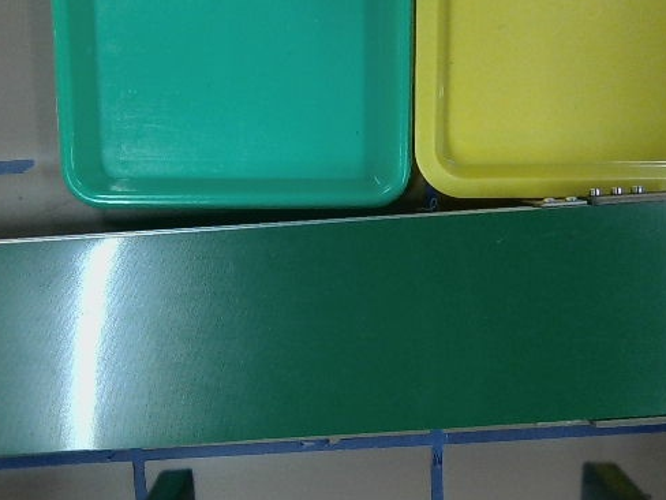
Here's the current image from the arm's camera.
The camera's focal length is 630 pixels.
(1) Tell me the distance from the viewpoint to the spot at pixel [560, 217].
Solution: 41.9 centimetres, roughly.
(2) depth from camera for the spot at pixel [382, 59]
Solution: Its depth is about 46.3 centimetres.
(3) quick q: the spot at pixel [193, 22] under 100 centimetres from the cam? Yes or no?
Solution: Yes
